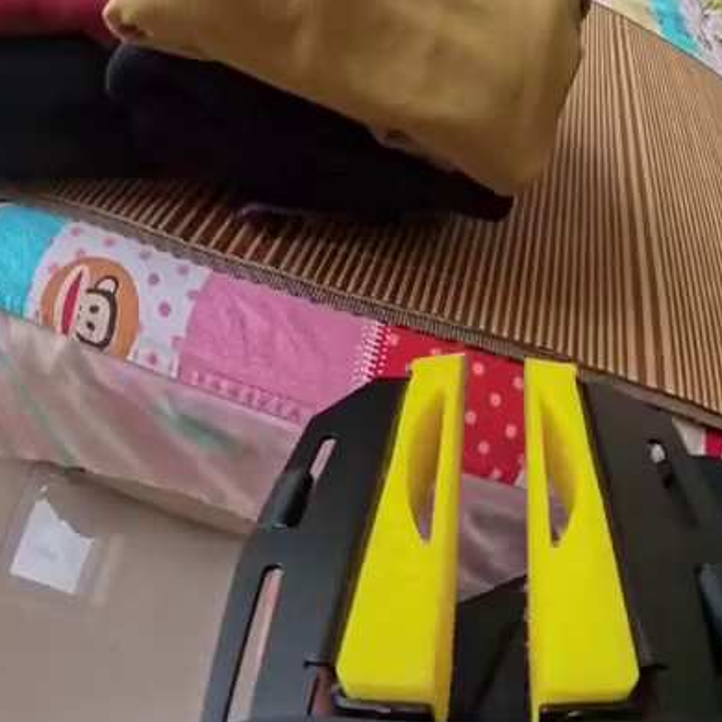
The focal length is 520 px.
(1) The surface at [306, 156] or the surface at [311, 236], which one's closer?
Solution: Closer: the surface at [306, 156]
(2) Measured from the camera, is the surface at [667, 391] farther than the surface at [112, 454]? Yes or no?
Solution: no
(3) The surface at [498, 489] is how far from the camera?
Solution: It's about 13.6 inches away.
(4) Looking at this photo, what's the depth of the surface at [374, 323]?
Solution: The camera is 13.5 inches from the surface at [374, 323].
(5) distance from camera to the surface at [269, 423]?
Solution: The surface at [269, 423] sits about 13.4 inches away.
